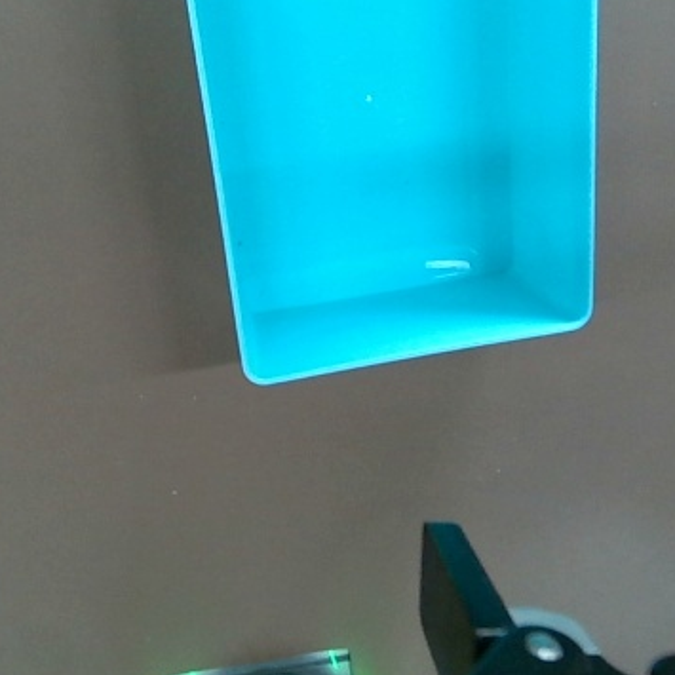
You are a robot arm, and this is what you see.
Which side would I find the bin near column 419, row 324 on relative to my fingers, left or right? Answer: Right.
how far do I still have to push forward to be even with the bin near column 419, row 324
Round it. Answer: 14in.
